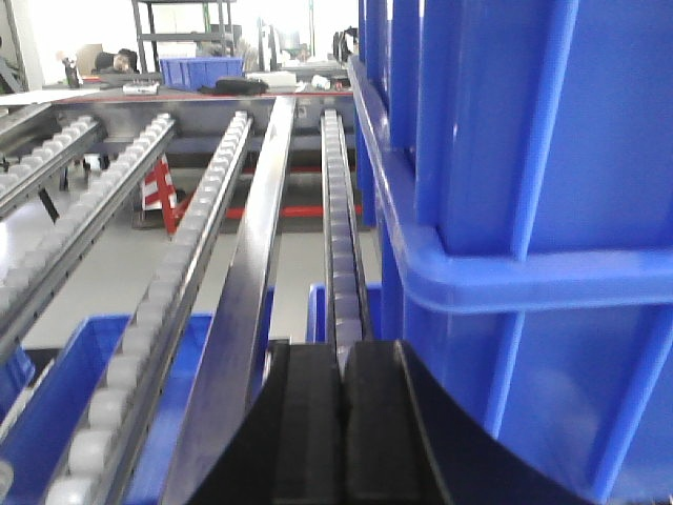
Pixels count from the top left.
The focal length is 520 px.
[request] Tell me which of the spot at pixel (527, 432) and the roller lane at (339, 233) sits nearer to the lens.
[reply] The spot at pixel (527, 432)
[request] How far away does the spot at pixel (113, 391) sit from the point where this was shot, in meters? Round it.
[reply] Roughly 0.37 meters
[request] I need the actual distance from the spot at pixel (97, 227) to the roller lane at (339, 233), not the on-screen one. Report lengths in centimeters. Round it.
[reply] Roughly 31 centimeters
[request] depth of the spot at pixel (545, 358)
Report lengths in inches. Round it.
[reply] Roughly 9 inches
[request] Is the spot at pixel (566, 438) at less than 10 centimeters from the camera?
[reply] Nope
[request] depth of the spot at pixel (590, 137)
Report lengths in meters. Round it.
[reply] Roughly 0.21 meters
